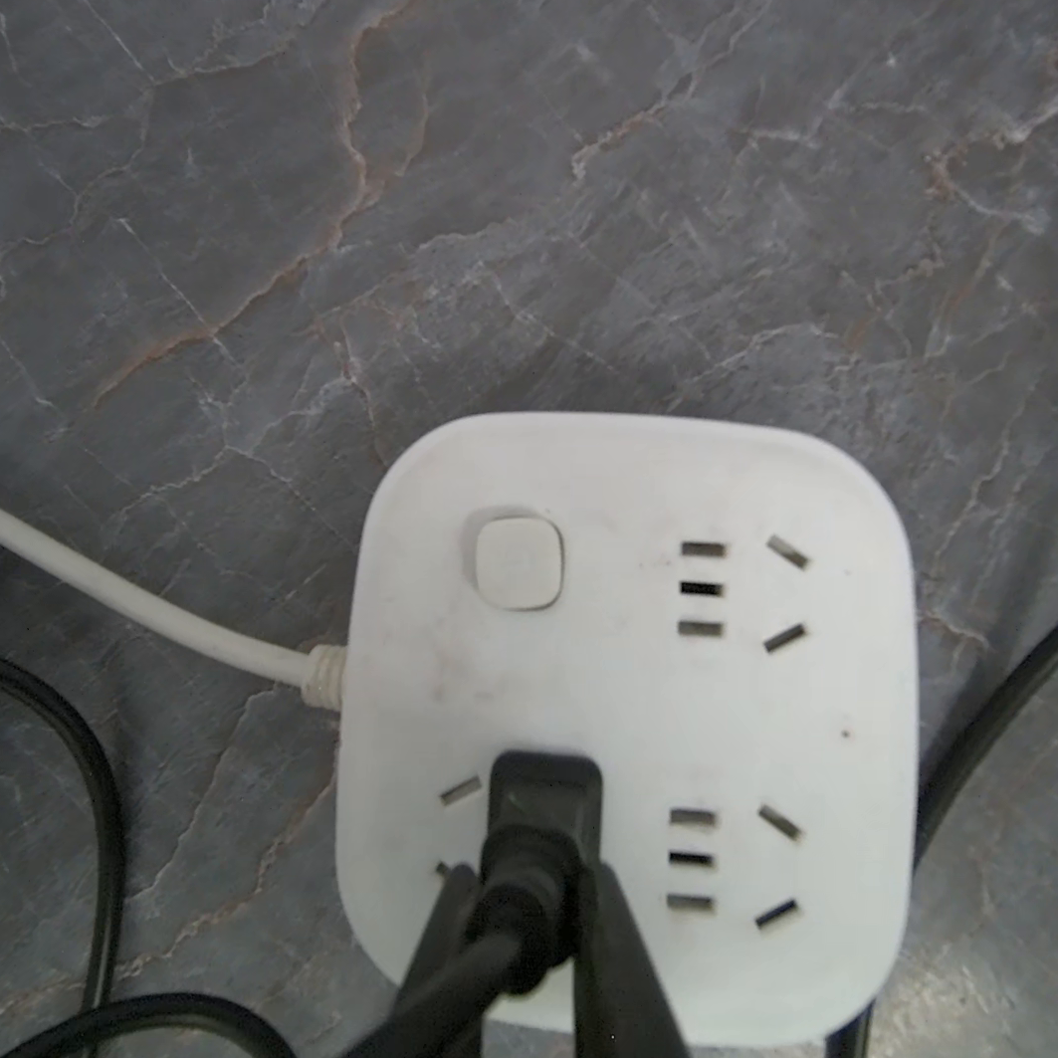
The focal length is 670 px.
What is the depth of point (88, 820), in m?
0.148
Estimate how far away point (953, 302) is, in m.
0.146
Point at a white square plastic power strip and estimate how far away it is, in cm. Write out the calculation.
Position in the image: (714, 662)
Edges: (344, 710), (916, 745)
Size in pixels = sqrt((916 - 344)^2 + (745 - 710)^2) = 573 px
True size ≈ 9.7 cm
Distance from the camera = focal length * true size / size in pixels = 670 * 9.7 / 573 = 11.3 cm
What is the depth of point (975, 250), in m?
0.147
